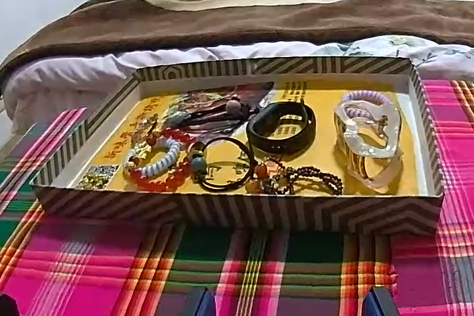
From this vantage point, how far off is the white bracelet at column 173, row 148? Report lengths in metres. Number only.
0.348
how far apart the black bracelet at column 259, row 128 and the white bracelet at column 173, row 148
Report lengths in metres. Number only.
0.079
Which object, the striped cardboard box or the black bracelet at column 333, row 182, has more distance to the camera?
black bracelet
